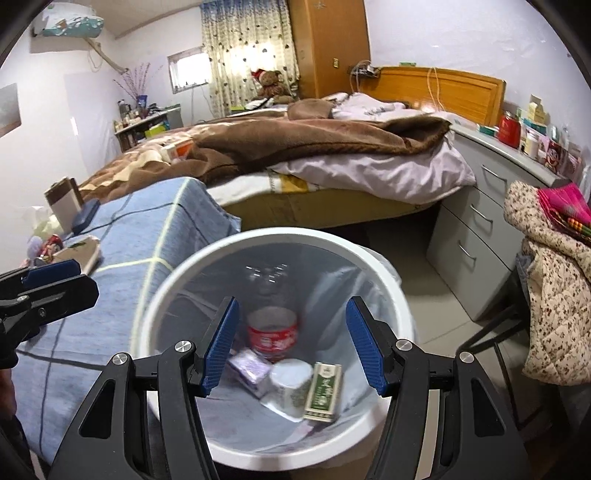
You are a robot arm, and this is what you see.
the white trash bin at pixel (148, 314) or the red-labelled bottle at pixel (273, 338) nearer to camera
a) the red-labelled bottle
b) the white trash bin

b) the white trash bin

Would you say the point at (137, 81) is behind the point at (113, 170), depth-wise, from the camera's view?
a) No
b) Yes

b) Yes

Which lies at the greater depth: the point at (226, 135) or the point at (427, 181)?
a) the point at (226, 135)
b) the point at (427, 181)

a) the point at (226, 135)

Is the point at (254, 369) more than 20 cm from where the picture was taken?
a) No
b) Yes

b) Yes

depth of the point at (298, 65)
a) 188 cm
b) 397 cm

a) 188 cm

